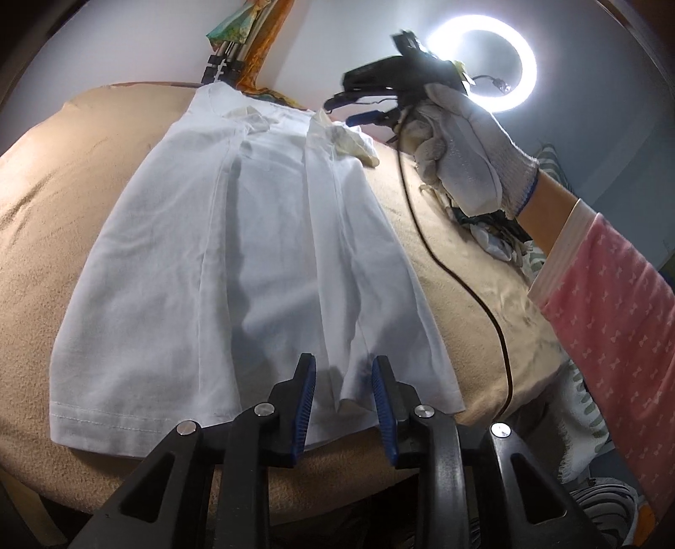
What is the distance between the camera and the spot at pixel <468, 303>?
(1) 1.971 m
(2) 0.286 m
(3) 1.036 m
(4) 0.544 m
(2)
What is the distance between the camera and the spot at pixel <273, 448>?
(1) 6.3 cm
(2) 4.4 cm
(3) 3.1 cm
(1)
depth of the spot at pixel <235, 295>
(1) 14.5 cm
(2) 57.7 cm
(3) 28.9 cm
(1)
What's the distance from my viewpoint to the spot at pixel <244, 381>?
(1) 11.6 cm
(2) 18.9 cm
(1)
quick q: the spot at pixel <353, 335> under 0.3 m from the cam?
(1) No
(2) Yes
(2)
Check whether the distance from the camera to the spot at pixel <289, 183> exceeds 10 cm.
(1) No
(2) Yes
(2)
